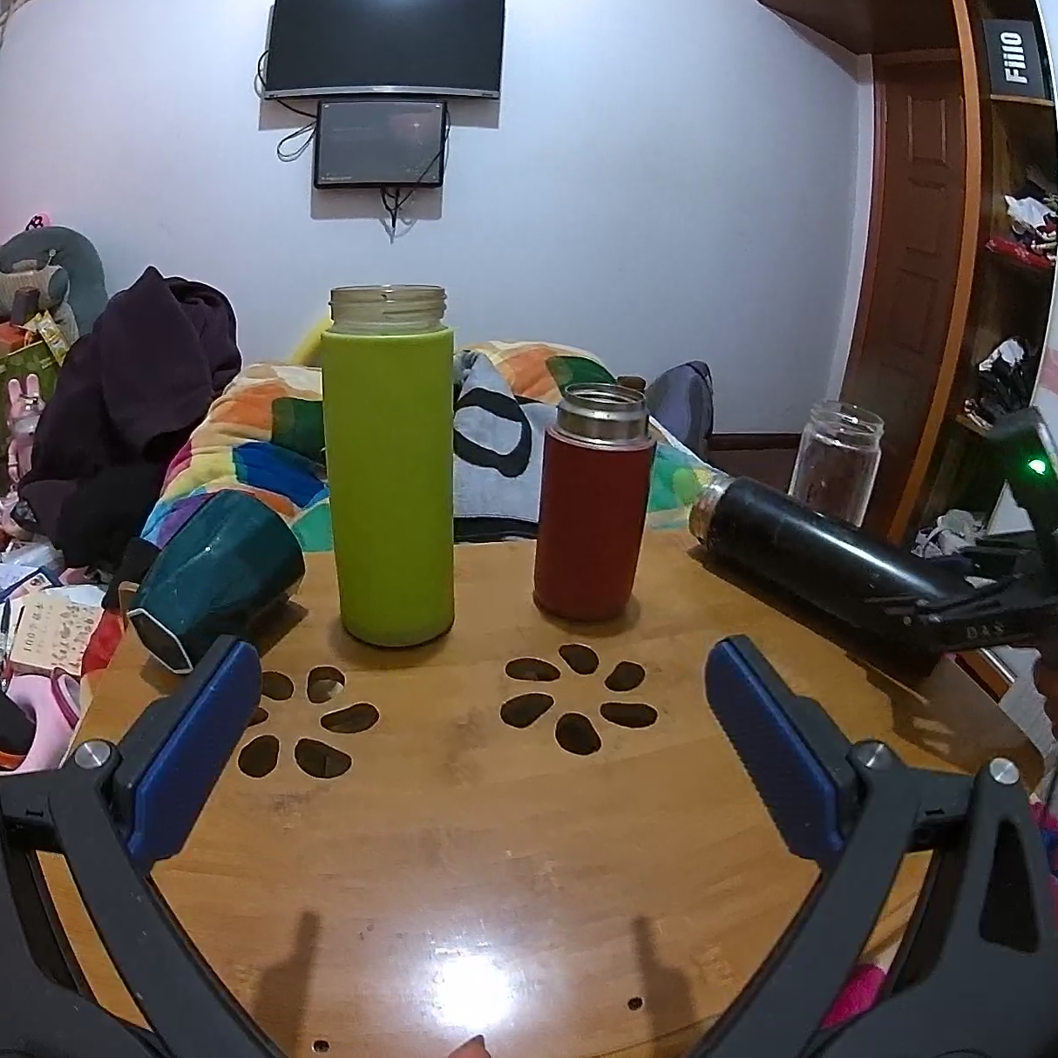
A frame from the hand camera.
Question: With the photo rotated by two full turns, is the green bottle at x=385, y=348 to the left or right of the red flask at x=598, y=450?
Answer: left

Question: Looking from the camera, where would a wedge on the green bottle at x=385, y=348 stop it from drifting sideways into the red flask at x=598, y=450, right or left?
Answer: right

